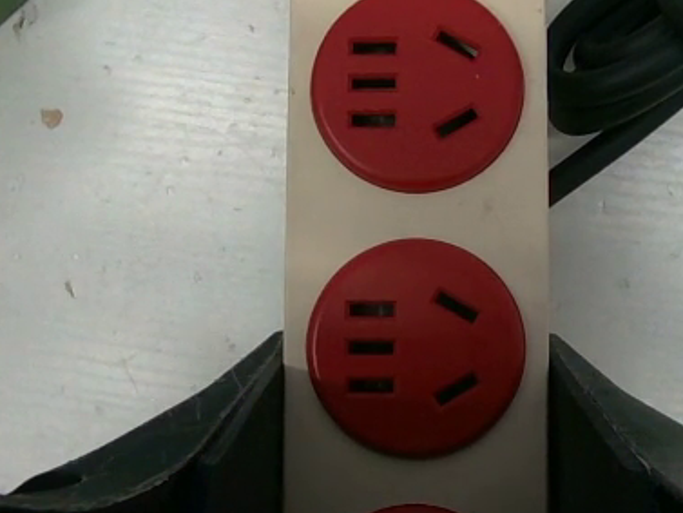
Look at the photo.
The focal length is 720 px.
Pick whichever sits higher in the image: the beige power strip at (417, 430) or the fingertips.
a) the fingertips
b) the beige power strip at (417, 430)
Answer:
a) the fingertips
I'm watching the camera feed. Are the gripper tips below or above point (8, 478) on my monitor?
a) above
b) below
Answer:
a) above
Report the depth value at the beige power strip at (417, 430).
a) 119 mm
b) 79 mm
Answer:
a) 119 mm
